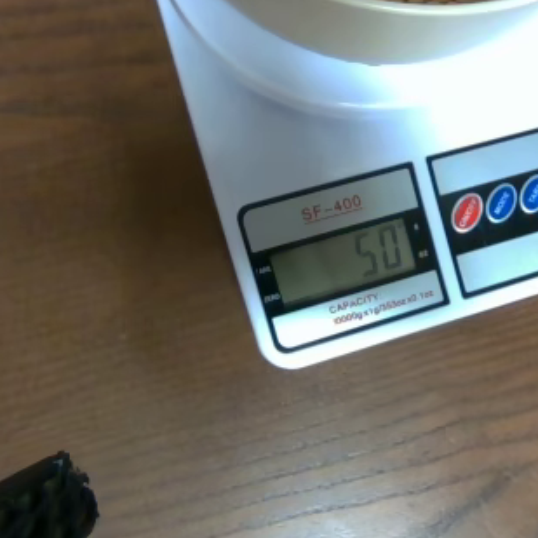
Okay, so there's the scale @ (x=411, y=178). Is the bowl @ (x=357, y=28) farther from the camera than that, or closer? Answer: Closer.
On screen, relative to the scale @ (x=411, y=178), is the display up or down? Answer: Down.
Is the 3 centimetres finger gap too small to fit the display? Answer: No.
depth check: moving the bowl @ (x=357, y=28) to the display, does it go closer to the camera or farther from it? Answer: Farther.
Say right or left: which way should the bowl @ (x=357, y=28) move to be centred horizontally in this photo? Answer: Left.
For the bowl @ (x=357, y=28) to reach the display, which vertical direction in the image does it need to move? Answer: Down.
